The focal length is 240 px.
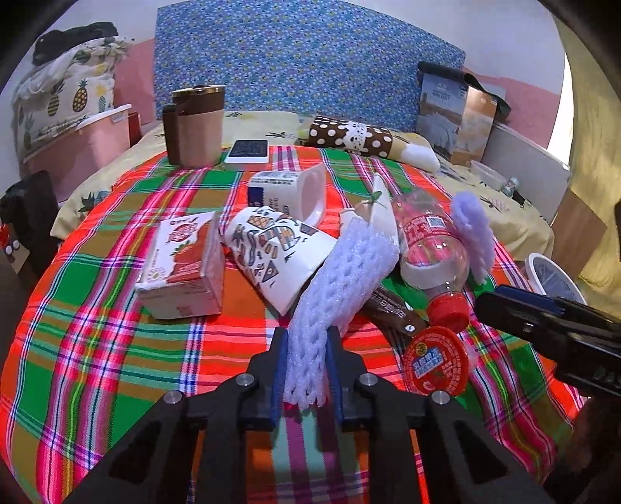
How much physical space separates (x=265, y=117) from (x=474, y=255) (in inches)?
47.88

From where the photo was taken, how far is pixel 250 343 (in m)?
0.142

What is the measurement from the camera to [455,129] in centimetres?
93.8

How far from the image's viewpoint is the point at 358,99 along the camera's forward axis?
1143 mm

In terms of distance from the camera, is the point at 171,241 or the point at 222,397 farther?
the point at 171,241

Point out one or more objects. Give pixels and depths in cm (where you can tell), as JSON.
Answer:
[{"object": "toppled paper cup", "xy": [272, 252], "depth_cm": 15.7}, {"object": "plaid cloth", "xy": [117, 349], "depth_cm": 11.5}, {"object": "juice carton", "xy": [183, 268], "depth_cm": 13.0}, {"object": "clear plastic bottle", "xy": [431, 240]}, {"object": "white foam net sleeve", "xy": [338, 279]}]

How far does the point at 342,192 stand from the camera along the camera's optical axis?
0.297m

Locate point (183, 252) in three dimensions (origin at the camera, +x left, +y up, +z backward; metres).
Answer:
(0.082, 0.013, -0.142)

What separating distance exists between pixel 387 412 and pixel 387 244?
99mm

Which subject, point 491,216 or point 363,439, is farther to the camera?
point 491,216

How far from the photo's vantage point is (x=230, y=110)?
1.093 meters

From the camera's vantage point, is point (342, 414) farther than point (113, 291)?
No

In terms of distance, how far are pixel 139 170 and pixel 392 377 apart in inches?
18.11

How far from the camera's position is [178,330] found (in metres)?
0.138

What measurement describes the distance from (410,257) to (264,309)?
117 millimetres

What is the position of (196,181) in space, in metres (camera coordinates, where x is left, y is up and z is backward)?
(0.151, 0.122, -0.281)

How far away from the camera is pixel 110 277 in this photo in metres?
0.154

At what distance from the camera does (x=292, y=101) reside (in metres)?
1.119
